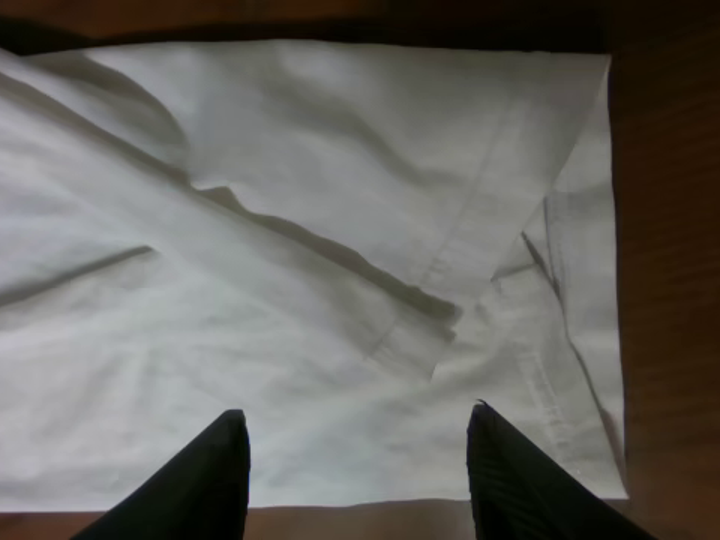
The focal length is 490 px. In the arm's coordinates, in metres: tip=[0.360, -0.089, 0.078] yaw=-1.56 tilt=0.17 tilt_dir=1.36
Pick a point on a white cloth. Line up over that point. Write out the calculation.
White cloth: pixel (339, 302)
Going straight down, the gripper lands at: (396, 273)
Error right in the image ~ -0.020 m
Error up in the image ~ -0.013 m
Image right, in the arm's axes = (cos(yaw), sin(yaw)) = (cos(-1.56), sin(-1.56)) = (0.011, -1.000)
Image up, in the arm's axes = (-sin(yaw), cos(yaw)) = (1.000, 0.011)
Move = error right * image right + error up * image up = -0.020 * (0.011, -1.000) + (-0.013) * (1.000, 0.011) = (-0.013, 0.020) m
Goal = tip + move = (0.360, -0.089) + (-0.013, 0.020) = (0.347, -0.069) m
Length of the move = sqrt((-0.013)**2 + 0.020**2) = 0.024 m
Already lined up (within 0.02 m)? 0.024 >= 0.02, so no
